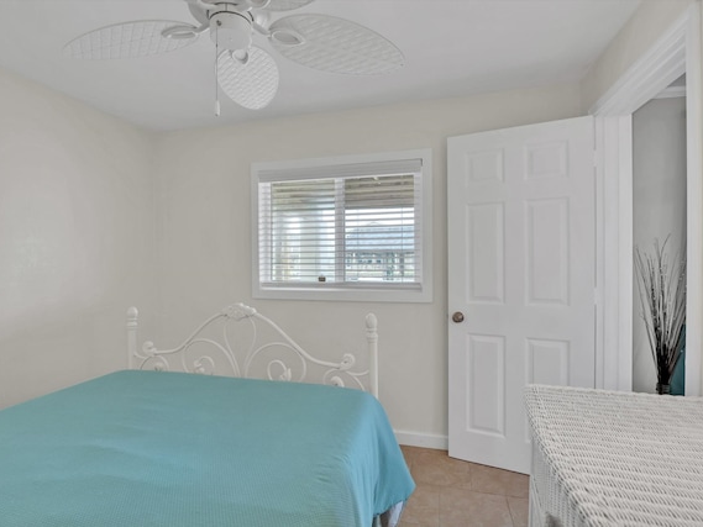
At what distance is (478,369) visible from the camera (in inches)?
92.2

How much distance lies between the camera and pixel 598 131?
2.06m

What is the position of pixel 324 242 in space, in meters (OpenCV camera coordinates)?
(-0.21, -0.16, 2.80)

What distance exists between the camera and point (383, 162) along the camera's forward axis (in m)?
2.62

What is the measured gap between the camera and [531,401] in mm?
1063

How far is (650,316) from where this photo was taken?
7.30 ft

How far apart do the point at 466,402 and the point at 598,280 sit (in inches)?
41.3

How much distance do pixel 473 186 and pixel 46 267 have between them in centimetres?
268

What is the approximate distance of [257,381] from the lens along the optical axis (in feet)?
6.09

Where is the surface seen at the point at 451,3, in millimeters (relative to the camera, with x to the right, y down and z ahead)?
(416, -1088, 1570)

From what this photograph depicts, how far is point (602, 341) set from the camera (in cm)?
206

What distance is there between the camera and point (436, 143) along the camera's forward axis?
253cm

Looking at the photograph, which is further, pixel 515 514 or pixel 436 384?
pixel 436 384

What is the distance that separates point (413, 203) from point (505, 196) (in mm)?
608

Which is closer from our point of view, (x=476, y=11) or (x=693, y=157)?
(x=693, y=157)

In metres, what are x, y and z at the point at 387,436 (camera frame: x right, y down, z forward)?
(0.15, 0.72, 1.55)

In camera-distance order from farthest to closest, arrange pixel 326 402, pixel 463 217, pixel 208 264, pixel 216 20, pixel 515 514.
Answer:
pixel 208 264 > pixel 463 217 > pixel 515 514 > pixel 326 402 > pixel 216 20

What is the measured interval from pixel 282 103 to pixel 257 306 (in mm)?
1491

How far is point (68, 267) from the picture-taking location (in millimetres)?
2371

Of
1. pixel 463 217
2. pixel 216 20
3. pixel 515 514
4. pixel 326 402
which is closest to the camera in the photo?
pixel 216 20

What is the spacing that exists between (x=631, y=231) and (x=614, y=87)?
744 mm

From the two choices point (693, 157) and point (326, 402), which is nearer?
point (693, 157)

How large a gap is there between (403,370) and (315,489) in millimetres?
1679
